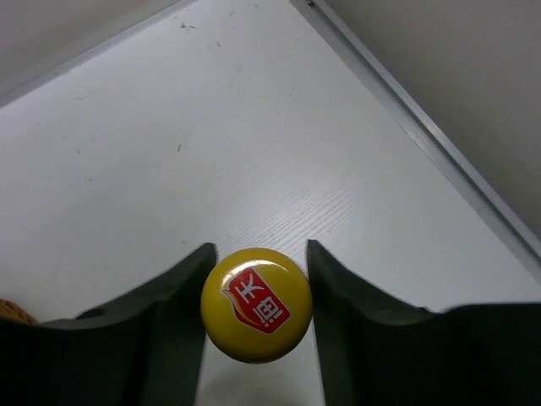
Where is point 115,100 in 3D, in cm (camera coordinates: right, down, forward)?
(-15.6, -10.5, 32.8)

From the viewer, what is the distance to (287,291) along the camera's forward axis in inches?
3.95

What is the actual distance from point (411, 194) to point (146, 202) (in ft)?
0.790

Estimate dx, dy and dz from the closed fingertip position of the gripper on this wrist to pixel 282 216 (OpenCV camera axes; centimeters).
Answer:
(1.5, -1.0, 14.7)

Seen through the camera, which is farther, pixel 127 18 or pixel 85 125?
pixel 127 18

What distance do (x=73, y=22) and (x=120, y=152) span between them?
14.6cm

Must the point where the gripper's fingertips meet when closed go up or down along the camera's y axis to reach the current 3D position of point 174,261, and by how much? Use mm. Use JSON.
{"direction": "down", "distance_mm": 29}

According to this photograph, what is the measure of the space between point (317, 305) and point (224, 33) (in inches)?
13.01

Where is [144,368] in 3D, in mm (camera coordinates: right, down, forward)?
(-26, 34, 68)

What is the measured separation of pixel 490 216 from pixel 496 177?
0.152ft

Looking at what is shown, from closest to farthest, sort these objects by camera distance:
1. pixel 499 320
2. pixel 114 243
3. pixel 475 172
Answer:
pixel 499 320
pixel 114 243
pixel 475 172

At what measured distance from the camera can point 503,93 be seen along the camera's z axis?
0.922 feet

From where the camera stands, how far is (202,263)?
0.121 m

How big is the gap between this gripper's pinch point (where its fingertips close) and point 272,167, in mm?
169

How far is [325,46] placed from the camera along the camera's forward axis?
346mm

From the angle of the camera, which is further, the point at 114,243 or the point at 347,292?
the point at 114,243

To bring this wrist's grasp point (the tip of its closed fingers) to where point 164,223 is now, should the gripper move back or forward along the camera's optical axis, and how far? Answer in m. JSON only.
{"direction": "forward", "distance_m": 0.145}

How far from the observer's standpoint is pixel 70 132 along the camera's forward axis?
31.8cm

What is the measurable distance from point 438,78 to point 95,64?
0.349 m

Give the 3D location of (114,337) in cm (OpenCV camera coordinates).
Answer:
(-2.7, 2.2, 5.6)

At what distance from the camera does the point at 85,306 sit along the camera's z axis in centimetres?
27.6

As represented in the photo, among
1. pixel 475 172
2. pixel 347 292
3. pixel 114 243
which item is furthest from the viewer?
pixel 475 172

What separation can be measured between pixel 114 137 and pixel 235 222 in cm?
14.5

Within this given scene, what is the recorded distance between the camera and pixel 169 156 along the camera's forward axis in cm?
31.1

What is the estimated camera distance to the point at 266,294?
0.099 m

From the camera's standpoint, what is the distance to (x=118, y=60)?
0.341 m
